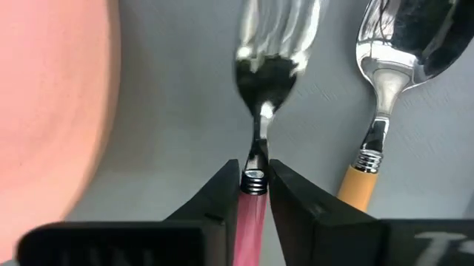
Trimming the image upward from its lower edge, which of the metal collar @ <252, 179> or the fork @ <270, 51> is the first to be trimmed off? the metal collar
If the aim is to nudge the spoon @ <397, 51> so it ends up further from the fork @ <270, 51>, should the gripper contact the spoon @ <397, 51> on its right or left side from the camera's perspective? left
Suppose the metal collar @ <252, 179> and the spoon @ <397, 51> trade spots. Would the metal collar @ <252, 179> then be the one farther left in the image? no
If this image loads line by line from the bottom up, which of the metal collar @ <252, 179> or the spoon @ <397, 51> appears on screen first? the metal collar
